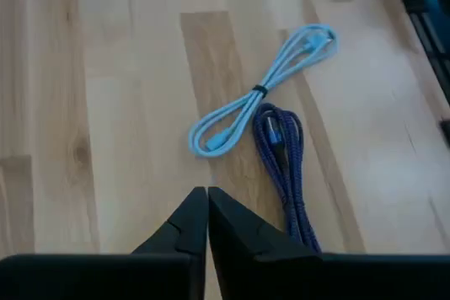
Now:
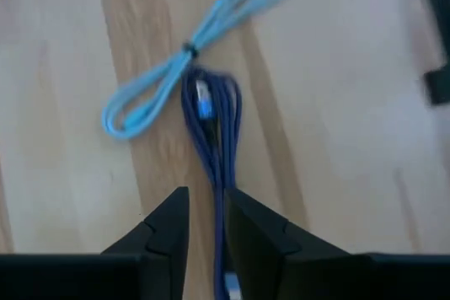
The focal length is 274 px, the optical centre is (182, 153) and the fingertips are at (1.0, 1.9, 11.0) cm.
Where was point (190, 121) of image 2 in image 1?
[261, 147]
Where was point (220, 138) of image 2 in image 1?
[287, 161]
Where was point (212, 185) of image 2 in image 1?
[282, 202]
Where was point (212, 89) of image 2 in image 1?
[280, 122]
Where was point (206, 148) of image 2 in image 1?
[276, 168]
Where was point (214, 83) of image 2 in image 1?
[282, 116]
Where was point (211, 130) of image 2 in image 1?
[279, 153]
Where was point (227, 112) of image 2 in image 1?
[292, 139]
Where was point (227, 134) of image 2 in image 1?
[293, 157]
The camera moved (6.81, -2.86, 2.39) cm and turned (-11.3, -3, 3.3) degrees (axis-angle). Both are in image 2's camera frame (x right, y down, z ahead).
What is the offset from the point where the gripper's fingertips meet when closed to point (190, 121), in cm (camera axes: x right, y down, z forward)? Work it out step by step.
Same point in image 1: (261, 147)
Lens distortion: small
With the camera's turn undone = (261, 147) rotated by (11.3, 3, -3.3) degrees = (277, 86)
Parallax in x = 277 - 190 = 87 px
Pixels from centre = 277 - 182 = 95 px
Depth = (focal length * move right - pixels from centre * move ahead) / parallax = (274 * 6.81 - 95 * 2.39) / 87 = (1865.94 - 227.05) / 87 = 1638.89 / 87 = 18.8 cm
Right of the camera = (x - centre x) * depth / focal length = (190 - 182) * 18.8 / 274 = 0.5 cm
Down from the camera = (y - centre y) * depth / focal length = (121 - 153) * 18.8 / 274 = -2.2 cm
Offset = (right, down, depth) - fingertips = (0.5, -2.2, 18.8) - (1.0, 1.9, 11.0) = (-0.5, -4.1, 7.8) cm
Between the fingers? no
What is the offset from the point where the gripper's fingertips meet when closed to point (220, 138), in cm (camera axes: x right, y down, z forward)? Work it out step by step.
Same point in image 1: (287, 161)
Lens distortion: small
With the camera's turn undone = (287, 161) rotated by (11.3, 3, -3.3) degrees = (304, 99)
Parallax in x = 304 - 220 = 84 px
Pixels from centre = 304 - 182 = 122 px
Depth = (focal length * move right - pixels from centre * move ahead) / parallax = (274 * 6.81 - 122 * 2.39) / 84 = (1865.94 - 291.58) / 84 = 1574.36 / 84 = 18.7 cm
Right of the camera = (x - centre x) * depth / focal length = (220 - 182) * 18.7 / 274 = 2.6 cm
Down from the camera = (y - centre y) * depth / focal length = (138 - 153) * 18.7 / 274 = -1.0 cm
Offset = (right, down, depth) - fingertips = (2.6, -1.0, 18.7) - (1.0, 1.9, 11.0) = (1.6, -2.9, 7.7) cm
Between the fingers? no
